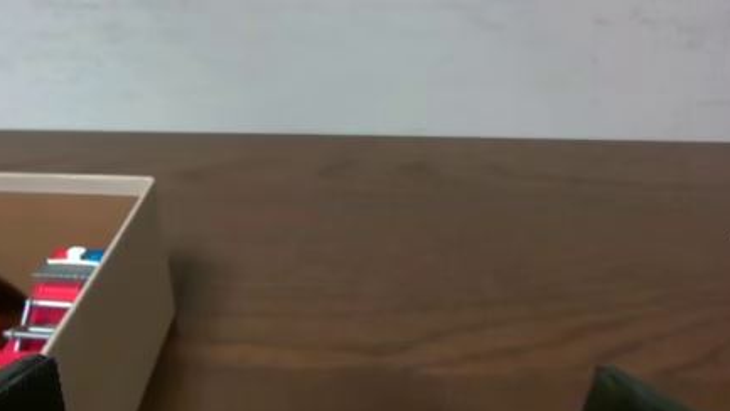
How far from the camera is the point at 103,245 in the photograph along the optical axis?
317mm

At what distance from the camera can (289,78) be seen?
580 mm

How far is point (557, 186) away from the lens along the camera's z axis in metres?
0.539

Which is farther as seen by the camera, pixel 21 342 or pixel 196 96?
pixel 196 96

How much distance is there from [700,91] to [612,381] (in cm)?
63.9

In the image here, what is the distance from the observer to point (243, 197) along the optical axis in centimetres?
48.5

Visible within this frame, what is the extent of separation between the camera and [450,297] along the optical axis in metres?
0.386

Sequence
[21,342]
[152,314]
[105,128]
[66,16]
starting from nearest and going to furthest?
[21,342]
[152,314]
[66,16]
[105,128]

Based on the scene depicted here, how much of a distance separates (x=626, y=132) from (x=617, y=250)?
242mm

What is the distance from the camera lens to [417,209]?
19.13 inches

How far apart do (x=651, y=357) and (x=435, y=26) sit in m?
0.365

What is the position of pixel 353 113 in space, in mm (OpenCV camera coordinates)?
(-15, -101, 606)

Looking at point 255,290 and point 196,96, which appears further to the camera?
point 196,96

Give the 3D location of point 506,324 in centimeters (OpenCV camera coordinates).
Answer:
(9.1, 7.7, 36.6)

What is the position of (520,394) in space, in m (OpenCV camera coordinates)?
(0.086, 0.107, 0.317)

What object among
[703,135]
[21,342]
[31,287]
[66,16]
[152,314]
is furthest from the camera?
[703,135]

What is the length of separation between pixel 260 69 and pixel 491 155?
26.0 cm

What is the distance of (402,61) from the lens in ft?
1.903

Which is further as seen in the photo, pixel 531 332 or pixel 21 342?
pixel 531 332

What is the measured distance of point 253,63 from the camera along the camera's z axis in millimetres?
568

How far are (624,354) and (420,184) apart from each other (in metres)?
0.235

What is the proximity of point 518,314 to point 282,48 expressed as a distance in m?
0.355

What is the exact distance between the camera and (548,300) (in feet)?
1.278
